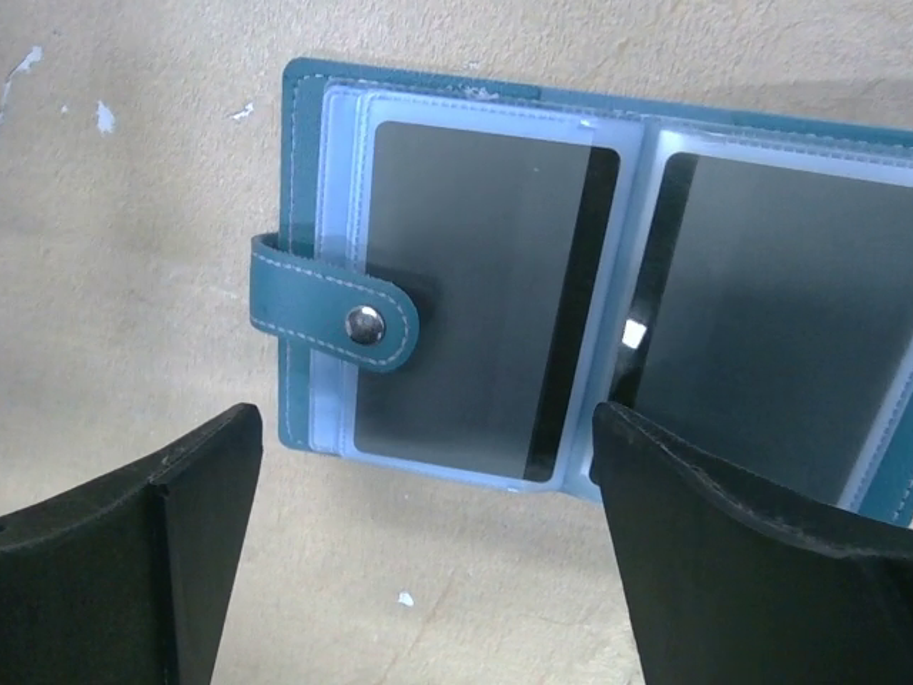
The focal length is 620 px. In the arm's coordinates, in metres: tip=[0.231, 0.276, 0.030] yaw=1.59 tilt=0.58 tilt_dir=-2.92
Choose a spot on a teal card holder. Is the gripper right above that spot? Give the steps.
Teal card holder: pixel (414, 377)
Spot straight below the gripper: (430, 403)
Gap right in the image ≈ -0.004 m
Gap up in the image ≈ 0.007 m
Image right, in the arm's axes = (cos(yaw), sin(yaw)) = (cos(1.59), sin(1.59)) = (-0.019, 1.000)
Image up, in the arm's axes = (-sin(yaw), cos(yaw)) = (-1.000, -0.019)
Move = gap right × image right + gap up × image up = -0.004 × (-0.019, 1.000) + 0.007 × (-1.000, -0.019) = (-0.007, -0.004) m
Target = tip + move = (0.231, 0.276) + (-0.007, -0.004) = (0.224, 0.272) m
Length of the move = √((-0.007)² + (-0.004)²) = 0.008 m
Lined up (within 0.02 m)? 0.008 < 0.02, so yes
